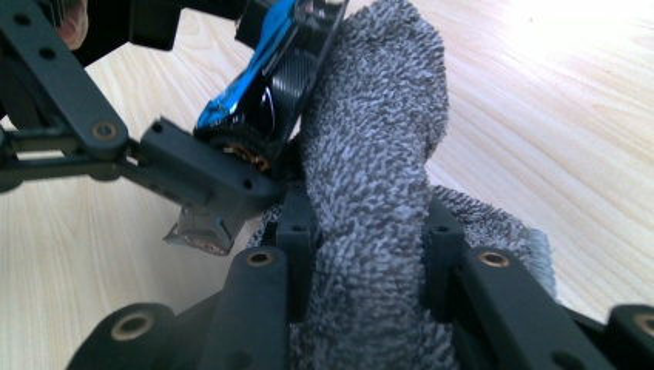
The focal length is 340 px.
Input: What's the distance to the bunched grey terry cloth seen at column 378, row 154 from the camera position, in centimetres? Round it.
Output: 8 cm
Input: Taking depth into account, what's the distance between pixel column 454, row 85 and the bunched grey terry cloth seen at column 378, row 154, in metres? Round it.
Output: 0.21 m
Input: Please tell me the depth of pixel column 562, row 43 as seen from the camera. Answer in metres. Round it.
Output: 0.25 m
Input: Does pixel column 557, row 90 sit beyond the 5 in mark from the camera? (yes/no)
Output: yes
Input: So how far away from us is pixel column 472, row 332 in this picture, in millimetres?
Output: 66 mm
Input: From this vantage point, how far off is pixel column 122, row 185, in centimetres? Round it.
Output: 28 cm
